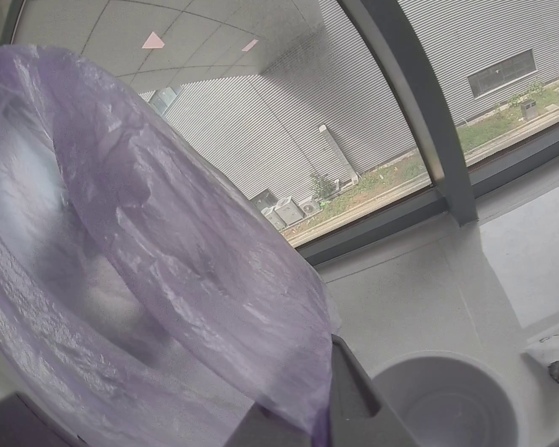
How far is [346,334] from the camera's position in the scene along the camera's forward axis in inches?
21.78

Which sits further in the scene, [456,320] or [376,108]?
[376,108]

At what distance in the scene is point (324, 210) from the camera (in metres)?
0.782

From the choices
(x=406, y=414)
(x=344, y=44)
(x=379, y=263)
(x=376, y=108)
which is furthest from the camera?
(x=379, y=263)

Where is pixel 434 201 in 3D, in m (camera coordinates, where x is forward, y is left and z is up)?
(0.567, -0.471, 0.068)

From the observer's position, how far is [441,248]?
0.510 meters

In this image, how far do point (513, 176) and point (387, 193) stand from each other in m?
0.425

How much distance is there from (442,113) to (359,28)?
11.73 inches

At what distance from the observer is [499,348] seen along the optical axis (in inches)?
10.17

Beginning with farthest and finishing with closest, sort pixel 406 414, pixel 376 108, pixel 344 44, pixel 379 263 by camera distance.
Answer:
1. pixel 379 263
2. pixel 376 108
3. pixel 344 44
4. pixel 406 414

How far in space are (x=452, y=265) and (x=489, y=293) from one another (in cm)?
12.7

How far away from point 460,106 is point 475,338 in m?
0.607

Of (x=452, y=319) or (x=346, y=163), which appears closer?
(x=452, y=319)

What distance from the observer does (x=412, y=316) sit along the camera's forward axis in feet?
1.484

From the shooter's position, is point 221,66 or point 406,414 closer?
point 406,414

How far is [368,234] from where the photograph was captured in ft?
2.300

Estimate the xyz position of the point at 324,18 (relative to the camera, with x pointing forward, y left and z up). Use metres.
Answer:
(0.421, -0.093, 0.521)

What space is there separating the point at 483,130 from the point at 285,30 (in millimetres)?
646

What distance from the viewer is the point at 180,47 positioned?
52.8 cm

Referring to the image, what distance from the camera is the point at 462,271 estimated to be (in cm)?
42.3

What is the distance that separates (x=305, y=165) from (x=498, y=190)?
0.626 m

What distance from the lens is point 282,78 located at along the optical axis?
1.797ft

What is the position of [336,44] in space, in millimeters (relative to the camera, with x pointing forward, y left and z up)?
(457, -130, 464)
